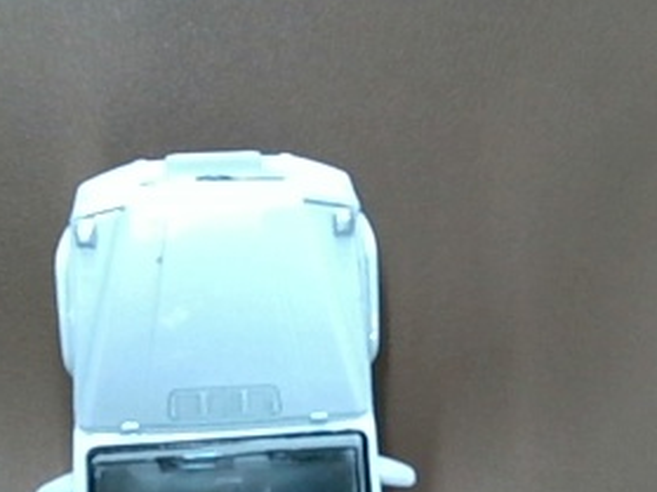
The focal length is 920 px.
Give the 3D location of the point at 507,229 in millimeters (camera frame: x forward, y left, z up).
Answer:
(165, -32, 3)

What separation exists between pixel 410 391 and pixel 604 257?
0.042 m

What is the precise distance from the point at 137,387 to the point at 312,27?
0.069m

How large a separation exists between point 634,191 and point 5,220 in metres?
0.111

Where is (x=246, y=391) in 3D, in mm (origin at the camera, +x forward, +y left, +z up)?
(130, 12, -21)

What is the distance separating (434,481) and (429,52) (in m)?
0.077

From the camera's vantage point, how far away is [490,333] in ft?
0.546

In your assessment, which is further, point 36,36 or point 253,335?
point 36,36

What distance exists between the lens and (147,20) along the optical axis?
15.6 cm

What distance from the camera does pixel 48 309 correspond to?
0.159m

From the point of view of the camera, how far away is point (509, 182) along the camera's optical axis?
0.164m

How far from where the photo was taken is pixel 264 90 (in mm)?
159

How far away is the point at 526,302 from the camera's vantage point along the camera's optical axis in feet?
0.546

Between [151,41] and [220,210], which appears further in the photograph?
[151,41]

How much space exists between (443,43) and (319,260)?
0.049m

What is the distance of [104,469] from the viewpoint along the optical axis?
124 mm

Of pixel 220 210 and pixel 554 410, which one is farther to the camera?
pixel 554 410

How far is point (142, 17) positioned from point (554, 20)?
0.071 m

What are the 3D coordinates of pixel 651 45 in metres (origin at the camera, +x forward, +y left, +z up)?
(0.164, -0.056, 0.035)

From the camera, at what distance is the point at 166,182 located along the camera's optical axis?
0.138 m

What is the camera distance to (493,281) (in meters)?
0.165
